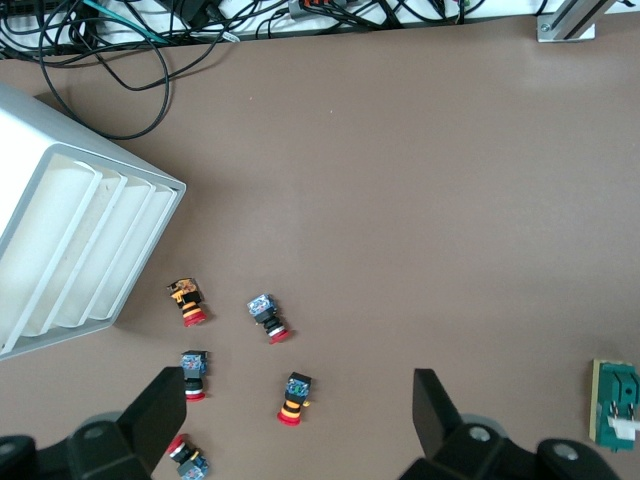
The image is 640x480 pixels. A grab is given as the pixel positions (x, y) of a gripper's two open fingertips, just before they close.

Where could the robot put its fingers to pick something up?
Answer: [[180, 276], [199, 326]]

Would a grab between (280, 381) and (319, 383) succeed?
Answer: Yes

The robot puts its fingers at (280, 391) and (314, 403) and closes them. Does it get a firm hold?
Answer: Yes

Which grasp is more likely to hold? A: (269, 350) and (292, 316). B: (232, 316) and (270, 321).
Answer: A

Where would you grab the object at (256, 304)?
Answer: [[257, 325], [284, 309]]

